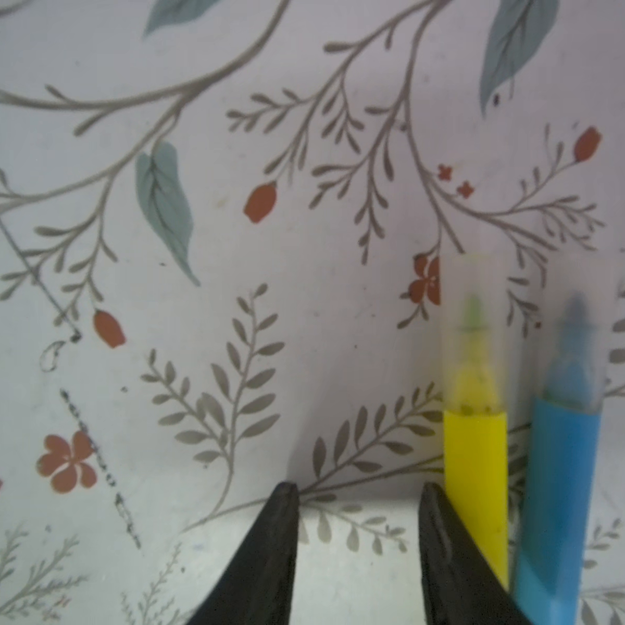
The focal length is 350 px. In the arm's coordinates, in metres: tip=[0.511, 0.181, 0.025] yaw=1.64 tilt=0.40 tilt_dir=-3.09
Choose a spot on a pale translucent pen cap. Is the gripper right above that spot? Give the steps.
Pale translucent pen cap: pixel (473, 276)
Spot straight below the gripper: (356, 494)
Offset right in the image ≈ 0.031 m
Offset up in the image ≈ 0.057 m
Image right, in the arm's axes = (cos(yaw), sin(yaw)) = (cos(1.64), sin(1.64)) = (-0.069, 0.998)
Image up, in the arm's axes = (-sin(yaw), cos(yaw)) = (-0.998, -0.069)
Move = offset right * image right + offset up * image up = 0.031 * (-0.069, 0.998) + 0.057 * (-0.998, -0.069) = (-0.059, 0.027) m
New position = tip + move = (0.511, 0.181) + (-0.059, 0.027) = (0.452, 0.208) m
Distance to move = sqrt((-0.059)^2 + 0.027^2) = 0.065 m
Lined up (within 0.02 m)? 0.065 >= 0.02, so no
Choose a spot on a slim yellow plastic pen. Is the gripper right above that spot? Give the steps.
Slim yellow plastic pen: pixel (473, 350)
Spot straight below the gripper: (356, 494)
Offset right in the image ≈ 0.031 m
Offset up in the image ≈ 0.038 m
Image right, in the arm's axes = (cos(yaw), sin(yaw)) = (cos(1.64), sin(1.64)) = (-0.069, 0.998)
Image up, in the arm's axes = (-sin(yaw), cos(yaw)) = (-0.998, -0.069)
Move = offset right * image right + offset up * image up = 0.031 * (-0.069, 0.998) + 0.038 * (-0.998, -0.069) = (-0.040, 0.028) m
New position = tip + move = (0.511, 0.181) + (-0.040, 0.028) = (0.471, 0.209) m
Distance to move = sqrt((-0.040)^2 + 0.028^2) = 0.049 m
Lined up (within 0.02 m)? 0.049 >= 0.02, so no
